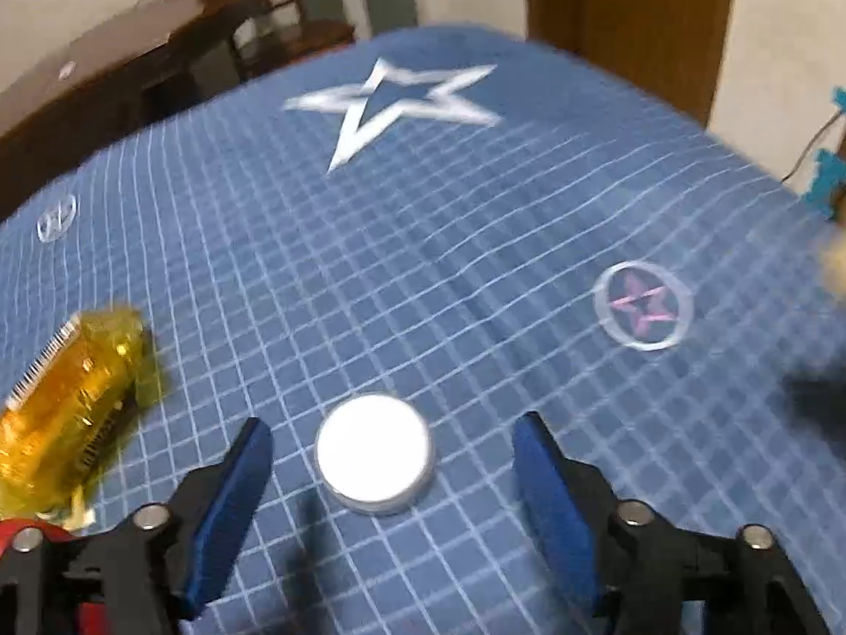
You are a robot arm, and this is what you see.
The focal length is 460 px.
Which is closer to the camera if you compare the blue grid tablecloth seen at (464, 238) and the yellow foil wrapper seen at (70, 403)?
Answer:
the yellow foil wrapper
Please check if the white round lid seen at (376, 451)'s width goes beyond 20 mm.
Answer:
yes
